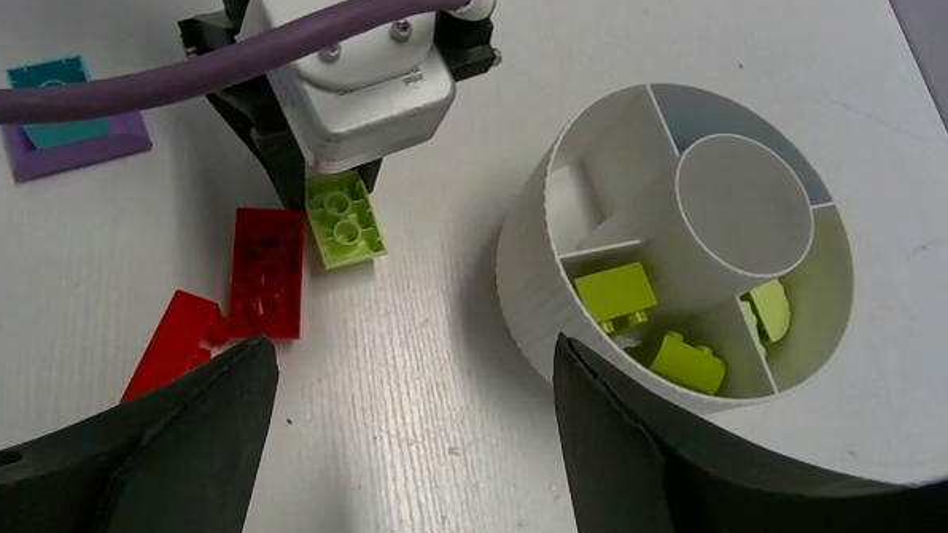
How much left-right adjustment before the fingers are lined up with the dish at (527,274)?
right: 43mm
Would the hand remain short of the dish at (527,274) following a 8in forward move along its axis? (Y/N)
N
